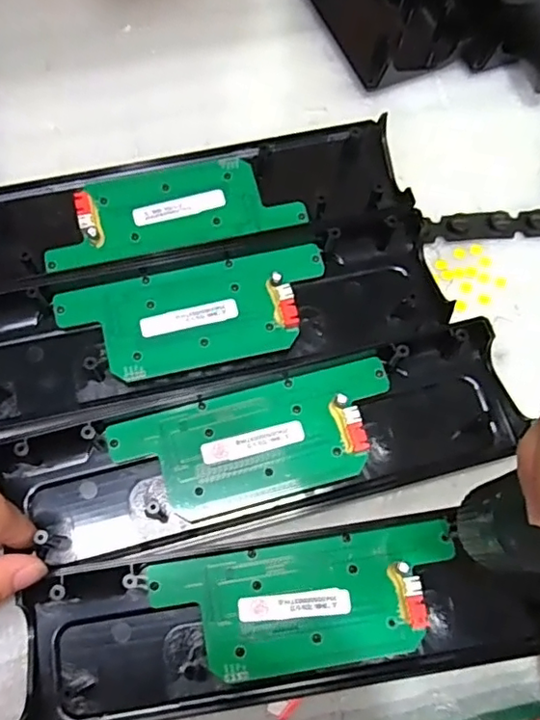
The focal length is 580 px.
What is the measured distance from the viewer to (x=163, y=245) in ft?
1.012

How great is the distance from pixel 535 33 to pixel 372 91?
0.089 meters

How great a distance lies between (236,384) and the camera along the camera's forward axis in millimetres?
285

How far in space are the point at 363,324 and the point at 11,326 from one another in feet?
0.590

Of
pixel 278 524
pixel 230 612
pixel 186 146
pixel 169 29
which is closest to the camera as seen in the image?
pixel 230 612

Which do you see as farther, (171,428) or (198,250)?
(198,250)

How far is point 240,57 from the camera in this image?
14.75 inches

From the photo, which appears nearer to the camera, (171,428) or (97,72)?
(171,428)

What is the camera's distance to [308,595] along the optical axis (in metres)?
0.246

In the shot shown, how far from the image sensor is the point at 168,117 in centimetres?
35.5

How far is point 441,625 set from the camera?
252mm

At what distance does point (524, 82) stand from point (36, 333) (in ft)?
1.044

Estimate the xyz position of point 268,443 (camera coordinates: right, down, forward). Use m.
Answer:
(-0.001, 0.041, 0.271)

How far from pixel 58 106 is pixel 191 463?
0.229m

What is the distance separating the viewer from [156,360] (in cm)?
28.6

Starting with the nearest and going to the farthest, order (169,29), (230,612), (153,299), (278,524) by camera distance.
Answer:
(230,612) → (278,524) → (153,299) → (169,29)

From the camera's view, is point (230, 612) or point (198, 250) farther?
point (198, 250)

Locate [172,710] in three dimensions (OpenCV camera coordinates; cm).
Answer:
(-4.2, 15.2, 23.0)

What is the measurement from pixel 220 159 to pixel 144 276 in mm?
83

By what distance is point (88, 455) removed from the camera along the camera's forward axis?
271 millimetres

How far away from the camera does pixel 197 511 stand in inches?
10.27

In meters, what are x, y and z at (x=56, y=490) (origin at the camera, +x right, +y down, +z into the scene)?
(-0.102, 0.063, 0.264)

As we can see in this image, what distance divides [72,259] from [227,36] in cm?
18.2
